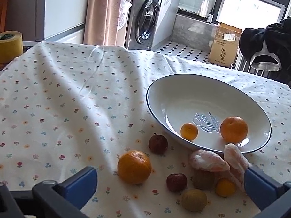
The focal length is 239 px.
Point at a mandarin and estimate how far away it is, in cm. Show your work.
Position in the image: (233, 128)
Endpoints: (219, 130), (248, 130)
Size in the image = 248 - 219 = 29 px
Physical size: about 4.4 cm
Distance from the camera = focal length * physical size / size in the image = 239 * 4.4 / 29 = 36.3 cm
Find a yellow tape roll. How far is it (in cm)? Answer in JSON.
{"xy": [6, 47], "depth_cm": 40.5}
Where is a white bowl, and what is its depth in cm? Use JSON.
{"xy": [174, 97], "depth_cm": 41.5}
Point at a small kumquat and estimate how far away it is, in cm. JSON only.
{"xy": [189, 130], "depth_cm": 33.6}
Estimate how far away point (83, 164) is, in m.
0.275
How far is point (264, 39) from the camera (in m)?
1.232
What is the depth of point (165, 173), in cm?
29.4
